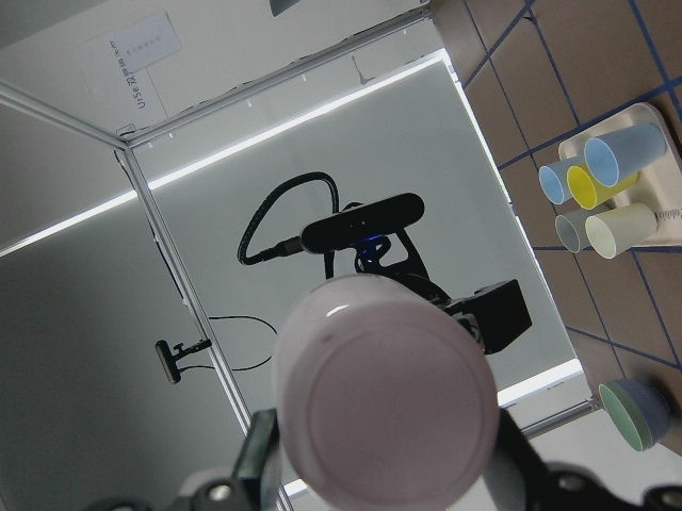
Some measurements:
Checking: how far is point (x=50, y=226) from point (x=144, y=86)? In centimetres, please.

82 cm.

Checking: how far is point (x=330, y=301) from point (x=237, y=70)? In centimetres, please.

255 cm.

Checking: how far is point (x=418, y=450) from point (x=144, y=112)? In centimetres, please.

265 cm.

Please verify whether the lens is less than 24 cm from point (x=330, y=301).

Yes.

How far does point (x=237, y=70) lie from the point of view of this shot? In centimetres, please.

247 cm.

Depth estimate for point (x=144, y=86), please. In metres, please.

2.46 m.

